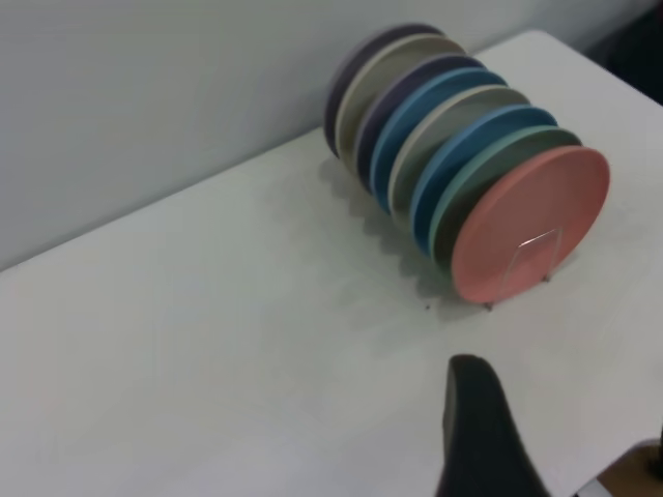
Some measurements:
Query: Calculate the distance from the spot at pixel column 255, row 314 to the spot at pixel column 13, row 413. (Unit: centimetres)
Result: about 23.5 cm
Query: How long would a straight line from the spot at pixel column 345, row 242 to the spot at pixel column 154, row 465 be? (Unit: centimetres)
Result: about 30.4 cm
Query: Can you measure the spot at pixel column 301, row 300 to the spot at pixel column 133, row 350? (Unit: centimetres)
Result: about 17.4 cm
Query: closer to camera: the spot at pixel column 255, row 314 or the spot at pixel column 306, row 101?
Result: the spot at pixel column 255, row 314
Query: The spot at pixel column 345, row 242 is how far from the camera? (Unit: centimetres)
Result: about 71.4 cm
